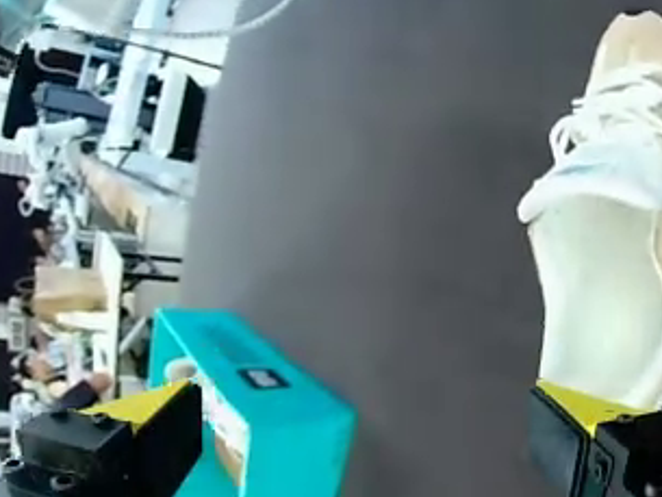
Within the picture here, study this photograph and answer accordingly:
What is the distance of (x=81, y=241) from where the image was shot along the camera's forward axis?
373.4 centimetres

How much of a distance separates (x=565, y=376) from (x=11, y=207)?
6.862 m

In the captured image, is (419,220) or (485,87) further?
(419,220)

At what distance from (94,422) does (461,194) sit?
0.392 meters

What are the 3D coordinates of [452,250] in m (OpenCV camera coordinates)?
(0.115, 0.003, 0.425)

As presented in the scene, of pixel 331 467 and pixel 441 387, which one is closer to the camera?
pixel 441 387

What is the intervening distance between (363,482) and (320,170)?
1.324 feet

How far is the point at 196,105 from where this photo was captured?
3.263 meters

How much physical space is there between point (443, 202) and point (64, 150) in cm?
327.4

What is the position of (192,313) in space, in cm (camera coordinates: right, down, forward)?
(-22.9, 10.9, 73.0)

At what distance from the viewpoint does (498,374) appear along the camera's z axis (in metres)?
0.370

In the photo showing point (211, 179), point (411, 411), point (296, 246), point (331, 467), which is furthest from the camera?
point (211, 179)

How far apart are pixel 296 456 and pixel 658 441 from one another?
18.32 inches

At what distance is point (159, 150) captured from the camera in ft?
10.124

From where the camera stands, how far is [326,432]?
492mm

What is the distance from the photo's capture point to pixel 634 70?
21.3 centimetres

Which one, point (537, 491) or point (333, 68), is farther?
point (333, 68)

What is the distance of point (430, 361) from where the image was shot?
1.421 feet

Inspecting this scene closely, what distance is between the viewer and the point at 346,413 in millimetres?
509

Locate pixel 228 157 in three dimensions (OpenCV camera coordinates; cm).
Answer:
(-20.0, -17.5, 86.9)

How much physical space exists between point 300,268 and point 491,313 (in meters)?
0.306

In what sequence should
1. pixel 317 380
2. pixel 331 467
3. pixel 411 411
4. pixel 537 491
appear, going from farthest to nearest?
pixel 317 380
pixel 331 467
pixel 411 411
pixel 537 491

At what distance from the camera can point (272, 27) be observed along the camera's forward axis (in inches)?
31.14
